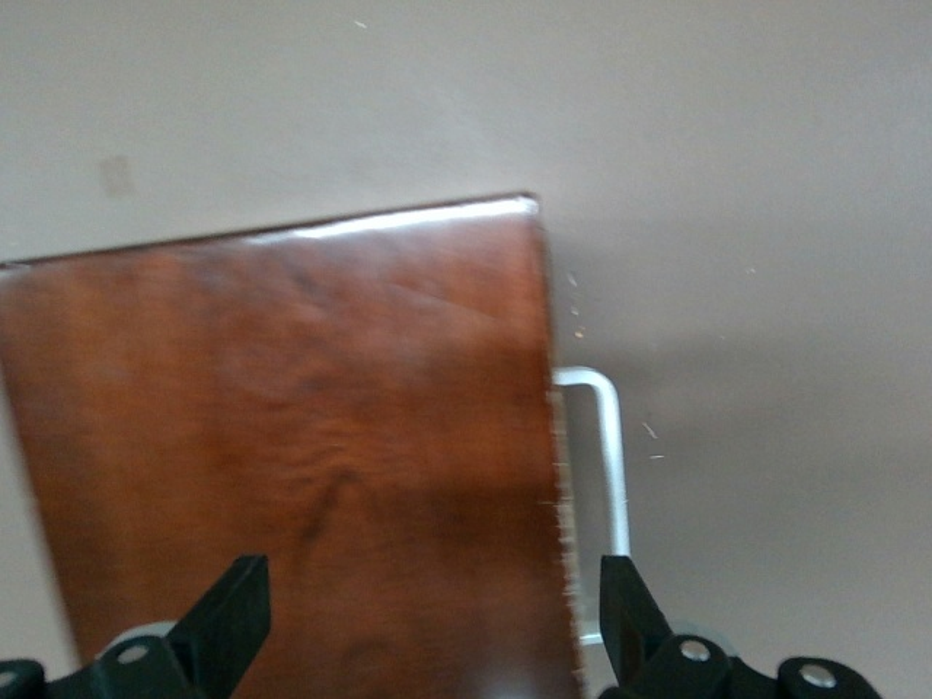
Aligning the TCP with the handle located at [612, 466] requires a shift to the right.
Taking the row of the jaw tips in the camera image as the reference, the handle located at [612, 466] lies above it.
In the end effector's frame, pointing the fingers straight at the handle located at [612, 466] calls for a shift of 129 mm to the right and 58 mm down.
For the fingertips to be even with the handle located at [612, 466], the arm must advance 306 mm.
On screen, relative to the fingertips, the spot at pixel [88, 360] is higher.
